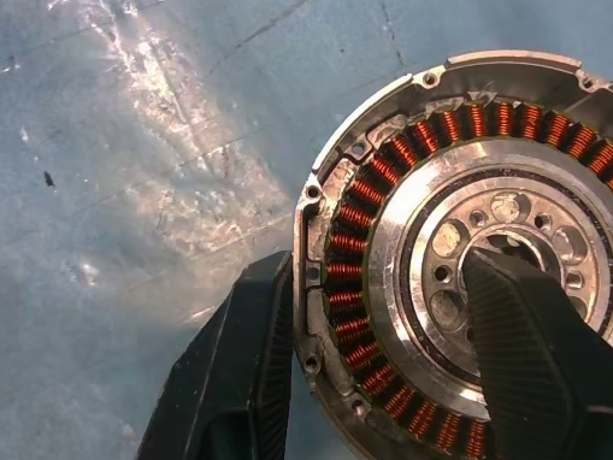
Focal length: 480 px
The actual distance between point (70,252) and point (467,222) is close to 95 millimetres.
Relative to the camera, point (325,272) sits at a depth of 99 millimetres.
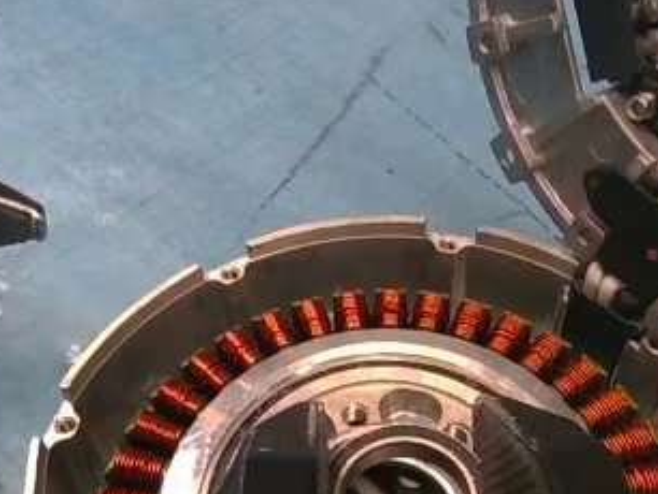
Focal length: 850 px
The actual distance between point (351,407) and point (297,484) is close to 37 millimetres.
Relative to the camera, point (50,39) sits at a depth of 242 millimetres.
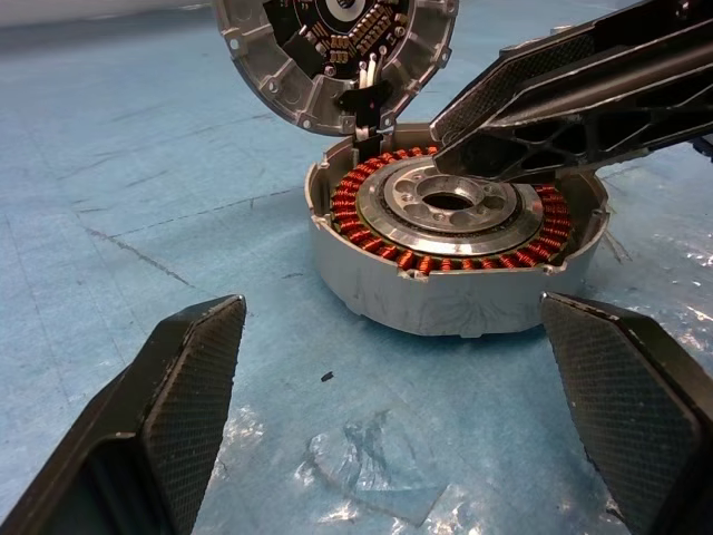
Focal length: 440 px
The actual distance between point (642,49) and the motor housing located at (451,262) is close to 67 millimetres.
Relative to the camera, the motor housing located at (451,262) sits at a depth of 126 millimetres.
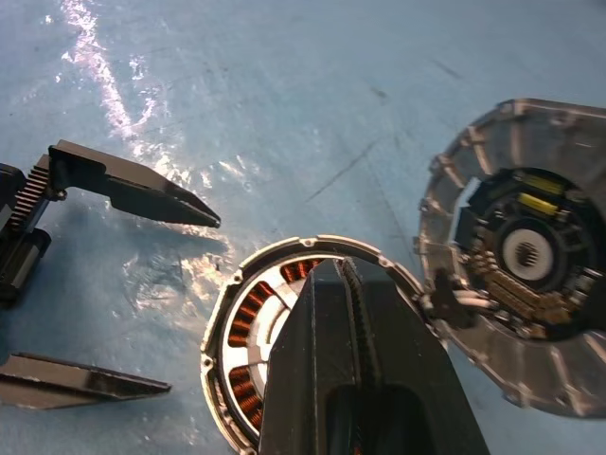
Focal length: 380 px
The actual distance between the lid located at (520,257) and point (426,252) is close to 36 millimetres.
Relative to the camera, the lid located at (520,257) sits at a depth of 116 millimetres.
